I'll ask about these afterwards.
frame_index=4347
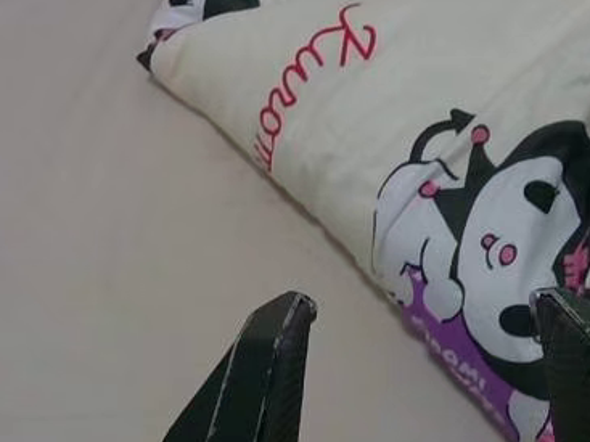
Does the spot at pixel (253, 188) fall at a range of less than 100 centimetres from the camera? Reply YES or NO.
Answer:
YES.
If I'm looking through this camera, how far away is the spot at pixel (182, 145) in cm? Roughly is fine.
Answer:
52 centimetres.
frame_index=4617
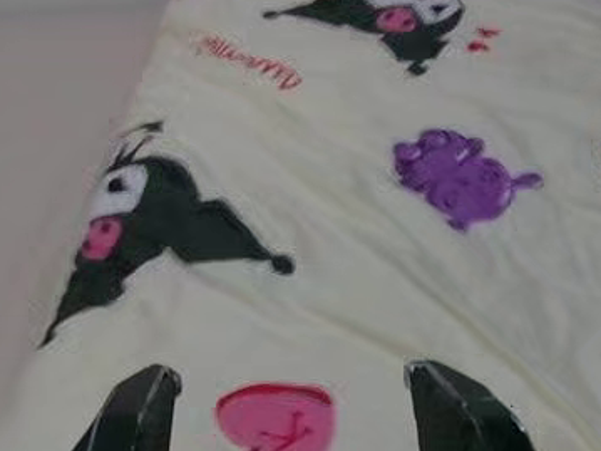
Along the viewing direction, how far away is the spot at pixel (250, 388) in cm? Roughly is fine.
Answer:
40 centimetres.
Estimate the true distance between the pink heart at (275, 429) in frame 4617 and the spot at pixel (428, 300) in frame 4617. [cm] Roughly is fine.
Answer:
14 centimetres.
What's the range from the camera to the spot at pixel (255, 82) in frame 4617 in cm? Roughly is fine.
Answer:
67 centimetres.
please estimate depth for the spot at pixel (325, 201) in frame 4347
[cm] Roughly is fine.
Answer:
41 centimetres.
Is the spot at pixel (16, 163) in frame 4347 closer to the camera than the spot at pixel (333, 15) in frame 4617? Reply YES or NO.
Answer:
YES.
